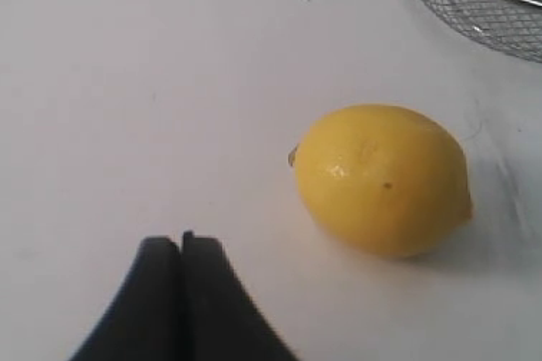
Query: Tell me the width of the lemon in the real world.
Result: It's about 5.7 centimeters across.
